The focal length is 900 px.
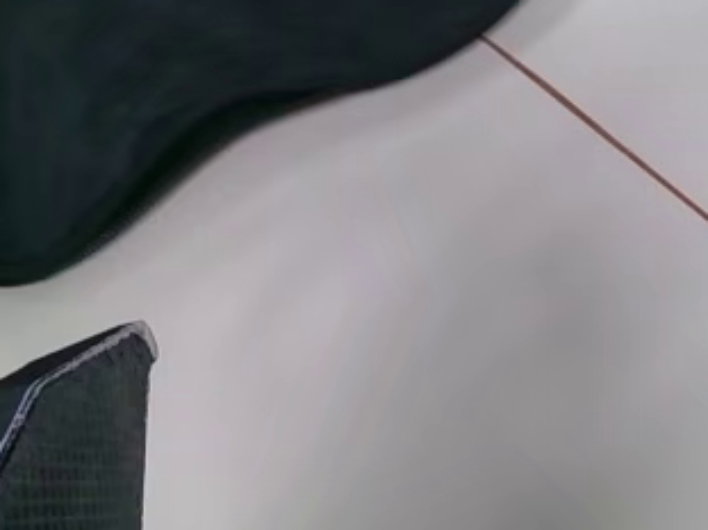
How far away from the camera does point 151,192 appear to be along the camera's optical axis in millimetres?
278

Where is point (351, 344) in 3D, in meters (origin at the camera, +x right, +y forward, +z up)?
(-0.001, 0.260, -0.023)

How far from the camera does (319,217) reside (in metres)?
0.279

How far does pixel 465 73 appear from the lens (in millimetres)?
307

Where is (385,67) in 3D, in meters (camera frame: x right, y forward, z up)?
(0.011, 0.299, 0.066)

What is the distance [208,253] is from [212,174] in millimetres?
28

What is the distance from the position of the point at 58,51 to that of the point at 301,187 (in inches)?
3.73

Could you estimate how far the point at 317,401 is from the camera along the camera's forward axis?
252mm

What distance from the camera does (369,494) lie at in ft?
0.794

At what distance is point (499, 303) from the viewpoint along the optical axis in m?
0.269

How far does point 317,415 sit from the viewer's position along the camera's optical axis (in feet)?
0.822

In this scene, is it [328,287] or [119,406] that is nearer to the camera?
[119,406]

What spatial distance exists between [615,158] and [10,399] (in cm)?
25.0

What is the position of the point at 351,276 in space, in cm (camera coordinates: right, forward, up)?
(-0.1, 27.0, -0.3)

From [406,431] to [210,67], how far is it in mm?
135

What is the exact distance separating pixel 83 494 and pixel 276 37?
0.791ft

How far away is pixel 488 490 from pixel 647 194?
4.36 inches

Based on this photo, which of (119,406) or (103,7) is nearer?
(119,406)

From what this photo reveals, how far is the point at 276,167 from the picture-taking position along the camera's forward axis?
0.941 feet

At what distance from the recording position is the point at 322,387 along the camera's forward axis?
0.254 meters
